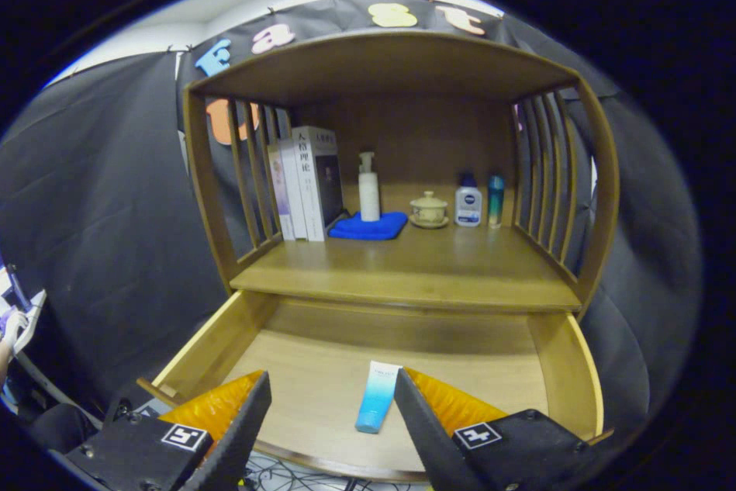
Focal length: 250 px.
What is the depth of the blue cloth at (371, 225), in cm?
52.2
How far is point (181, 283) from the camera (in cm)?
111.8
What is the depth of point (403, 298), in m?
0.293
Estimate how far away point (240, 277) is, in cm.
38.6
